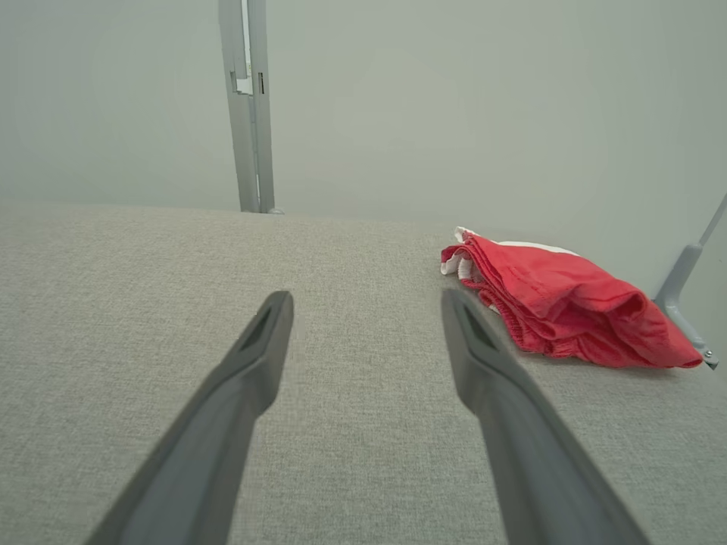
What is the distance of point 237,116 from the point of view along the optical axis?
67.2cm

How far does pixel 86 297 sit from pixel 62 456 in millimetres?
136

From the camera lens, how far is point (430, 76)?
2.125 feet

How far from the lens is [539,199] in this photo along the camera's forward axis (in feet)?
2.509

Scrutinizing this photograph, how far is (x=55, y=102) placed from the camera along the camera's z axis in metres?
0.646

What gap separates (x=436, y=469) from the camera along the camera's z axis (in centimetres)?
20.1

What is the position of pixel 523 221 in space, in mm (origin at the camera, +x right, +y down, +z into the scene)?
(337, -107, 790)

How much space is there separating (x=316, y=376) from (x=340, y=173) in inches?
22.12

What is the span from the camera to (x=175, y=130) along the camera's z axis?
680 mm

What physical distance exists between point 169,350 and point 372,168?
0.571m

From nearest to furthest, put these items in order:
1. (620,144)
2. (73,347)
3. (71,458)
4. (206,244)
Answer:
1. (71,458)
2. (73,347)
3. (206,244)
4. (620,144)

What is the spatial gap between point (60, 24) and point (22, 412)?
2.319 feet

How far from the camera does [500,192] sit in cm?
75.8

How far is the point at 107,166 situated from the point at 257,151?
30.2 cm

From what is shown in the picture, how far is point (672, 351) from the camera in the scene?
26.3cm

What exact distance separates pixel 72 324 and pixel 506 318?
32.1 cm

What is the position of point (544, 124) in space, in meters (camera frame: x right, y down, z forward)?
(0.336, -0.274, 0.689)

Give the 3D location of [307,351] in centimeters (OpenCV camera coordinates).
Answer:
(-3.8, 5.5, 25.7)

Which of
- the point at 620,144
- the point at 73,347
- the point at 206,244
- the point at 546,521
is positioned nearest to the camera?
the point at 546,521

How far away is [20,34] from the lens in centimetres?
58.5

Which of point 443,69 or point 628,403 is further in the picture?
point 443,69

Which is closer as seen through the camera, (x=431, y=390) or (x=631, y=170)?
(x=431, y=390)

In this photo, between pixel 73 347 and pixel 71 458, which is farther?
pixel 73 347
